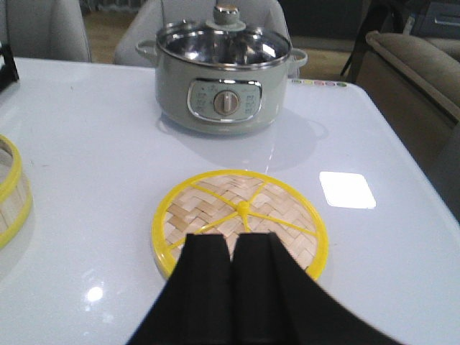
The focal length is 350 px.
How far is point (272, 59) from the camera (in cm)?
59.8
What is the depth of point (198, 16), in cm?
93.9
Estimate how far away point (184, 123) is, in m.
0.608
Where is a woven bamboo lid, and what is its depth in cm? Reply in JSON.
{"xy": [228, 203], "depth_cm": 44.8}
